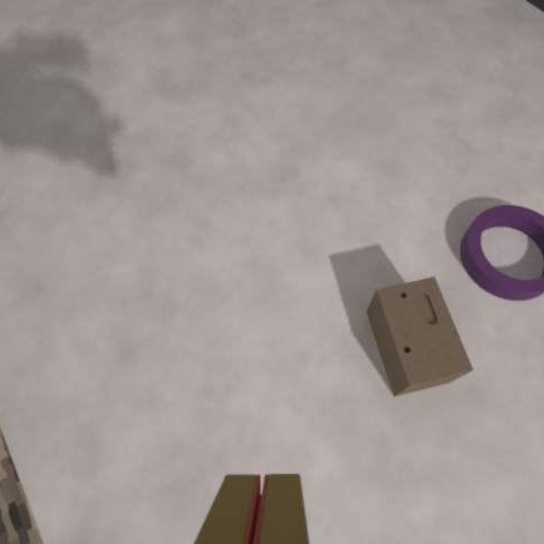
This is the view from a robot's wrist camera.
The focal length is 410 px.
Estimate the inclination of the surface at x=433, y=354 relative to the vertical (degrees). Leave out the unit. 90
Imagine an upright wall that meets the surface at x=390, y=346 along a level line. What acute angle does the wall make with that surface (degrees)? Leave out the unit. 1
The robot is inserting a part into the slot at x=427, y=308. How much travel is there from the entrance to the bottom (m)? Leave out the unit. 0.004
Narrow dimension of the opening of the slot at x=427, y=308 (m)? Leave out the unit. 0.011
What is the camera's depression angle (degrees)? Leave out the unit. 65
